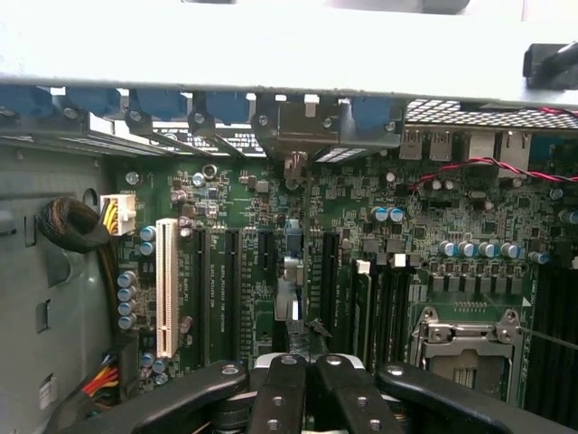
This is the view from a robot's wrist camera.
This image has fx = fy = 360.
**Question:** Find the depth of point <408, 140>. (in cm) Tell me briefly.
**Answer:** The depth is 20.7 cm.

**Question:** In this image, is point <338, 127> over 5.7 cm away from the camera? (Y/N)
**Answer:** Y

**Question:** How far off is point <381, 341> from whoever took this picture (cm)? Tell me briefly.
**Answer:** That's 23.2 cm.

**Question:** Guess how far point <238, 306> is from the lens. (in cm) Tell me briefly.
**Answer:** The camera is 22.9 cm from point <238, 306>.

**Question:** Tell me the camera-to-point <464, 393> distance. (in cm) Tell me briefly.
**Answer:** Looks like 9.0 cm.

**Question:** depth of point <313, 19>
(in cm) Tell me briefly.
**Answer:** Maybe 7.1 cm.

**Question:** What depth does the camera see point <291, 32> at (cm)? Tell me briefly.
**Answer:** The depth is 7.1 cm.

